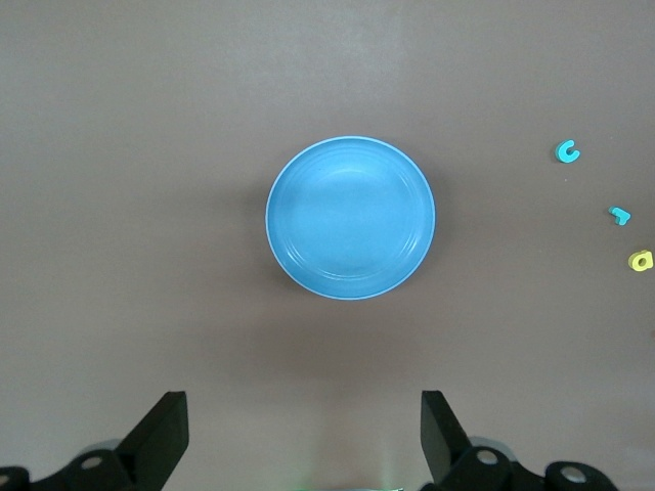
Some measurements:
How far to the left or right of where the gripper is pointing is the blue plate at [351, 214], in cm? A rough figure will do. Right by 3 cm.
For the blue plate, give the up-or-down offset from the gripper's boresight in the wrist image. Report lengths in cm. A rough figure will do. Up by 8 cm.
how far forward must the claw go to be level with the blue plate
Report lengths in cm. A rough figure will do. 32 cm.
